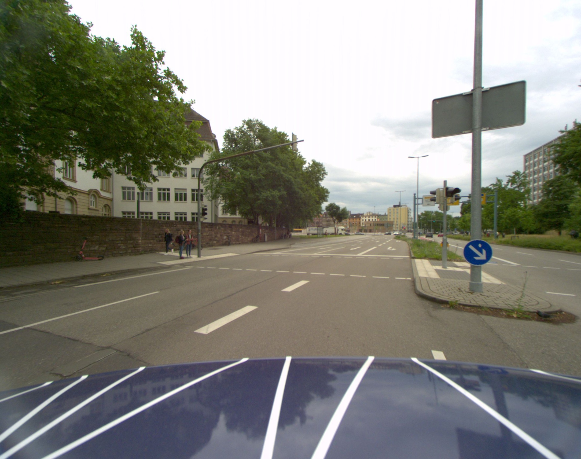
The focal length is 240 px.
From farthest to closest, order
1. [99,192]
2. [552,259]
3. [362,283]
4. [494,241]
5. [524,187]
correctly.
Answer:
[524,187]
[494,241]
[99,192]
[552,259]
[362,283]

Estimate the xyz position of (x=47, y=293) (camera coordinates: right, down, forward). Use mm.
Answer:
(-7091, 1870, 7037)

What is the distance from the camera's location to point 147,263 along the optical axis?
12846mm

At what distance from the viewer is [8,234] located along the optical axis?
9.71 meters

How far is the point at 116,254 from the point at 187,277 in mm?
7599

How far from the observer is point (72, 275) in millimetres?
9329

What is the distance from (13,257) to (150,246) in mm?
6506

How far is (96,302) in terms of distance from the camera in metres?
6.03

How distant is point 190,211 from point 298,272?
3041cm

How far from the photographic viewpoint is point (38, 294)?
22.7 ft

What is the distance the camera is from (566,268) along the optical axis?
36.7 ft

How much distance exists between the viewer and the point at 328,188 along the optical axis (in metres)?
43.0

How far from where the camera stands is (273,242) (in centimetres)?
3362

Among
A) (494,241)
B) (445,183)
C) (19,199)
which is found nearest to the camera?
(445,183)

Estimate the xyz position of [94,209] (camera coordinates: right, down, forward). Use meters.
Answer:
(-23.67, -2.42, 29.36)

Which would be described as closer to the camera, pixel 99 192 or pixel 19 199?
pixel 19 199

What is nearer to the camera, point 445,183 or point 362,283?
point 362,283

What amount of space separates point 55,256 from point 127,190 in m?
27.1

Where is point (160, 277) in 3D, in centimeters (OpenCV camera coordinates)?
(-500, 185, 931)

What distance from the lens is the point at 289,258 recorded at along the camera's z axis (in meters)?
15.1

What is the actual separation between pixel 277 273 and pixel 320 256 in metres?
6.71

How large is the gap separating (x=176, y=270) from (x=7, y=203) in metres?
6.79

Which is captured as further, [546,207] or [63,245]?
[546,207]
